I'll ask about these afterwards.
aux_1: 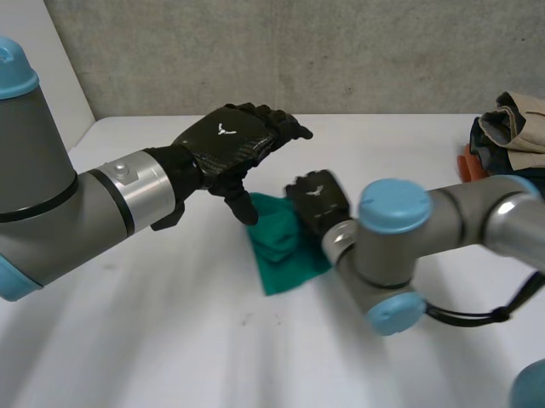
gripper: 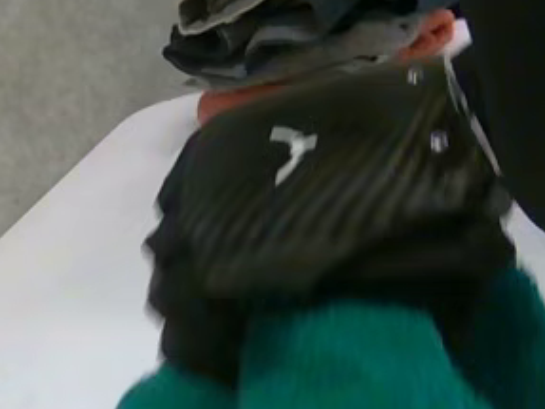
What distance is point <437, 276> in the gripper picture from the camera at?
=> 22.5 cm
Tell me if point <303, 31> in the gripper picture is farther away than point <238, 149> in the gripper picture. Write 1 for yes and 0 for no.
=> 1
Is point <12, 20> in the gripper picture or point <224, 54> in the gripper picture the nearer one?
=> Point <224, 54> in the gripper picture
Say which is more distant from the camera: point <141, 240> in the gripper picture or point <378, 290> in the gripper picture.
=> Point <141, 240> in the gripper picture
